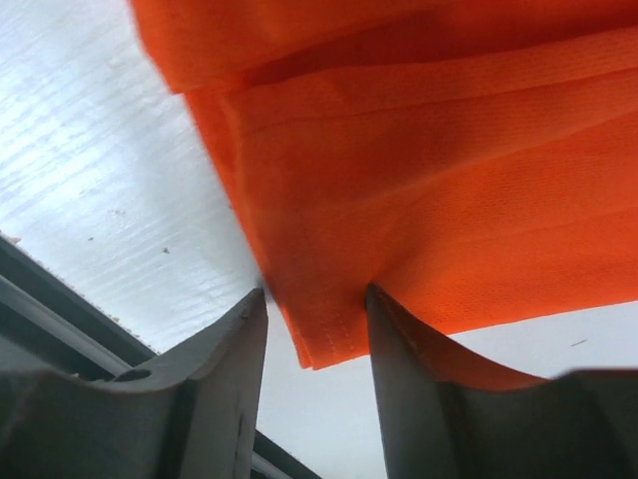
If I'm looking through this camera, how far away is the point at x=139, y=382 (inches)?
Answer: 2.6 in
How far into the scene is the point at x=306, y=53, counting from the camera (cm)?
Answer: 9.0 cm
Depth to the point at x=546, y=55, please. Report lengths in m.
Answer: 0.092 m
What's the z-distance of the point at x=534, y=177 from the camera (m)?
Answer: 0.116 m
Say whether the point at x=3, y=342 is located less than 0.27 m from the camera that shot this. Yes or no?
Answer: yes
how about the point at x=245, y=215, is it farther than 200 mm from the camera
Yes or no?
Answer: no
